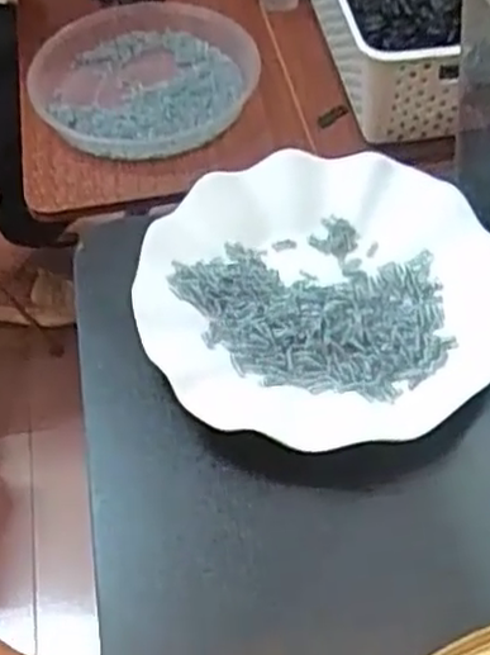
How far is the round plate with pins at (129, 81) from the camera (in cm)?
91.3
